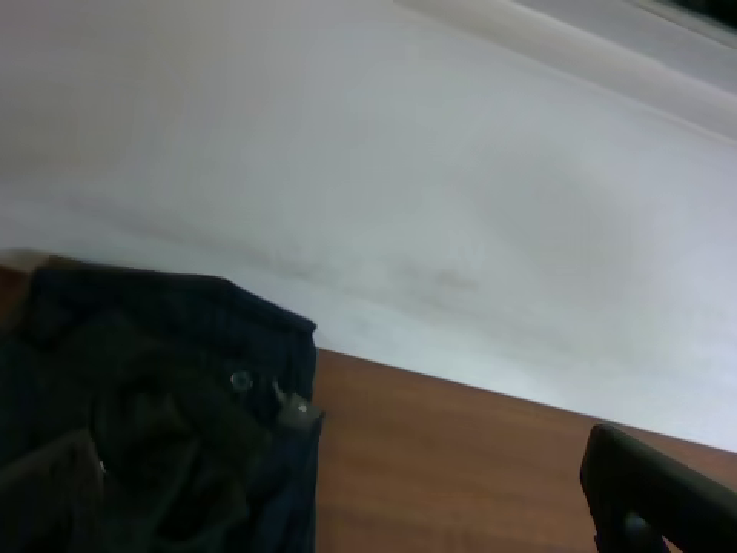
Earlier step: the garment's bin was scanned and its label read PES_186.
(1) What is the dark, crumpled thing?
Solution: It is a piece of dark fabric that looks like clothing.
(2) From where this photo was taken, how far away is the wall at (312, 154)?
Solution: 31.7 cm
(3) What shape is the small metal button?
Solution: Round
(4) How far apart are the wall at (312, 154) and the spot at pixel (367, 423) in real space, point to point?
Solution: 29.7 cm
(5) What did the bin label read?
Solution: PES_186
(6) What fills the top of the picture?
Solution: Wall
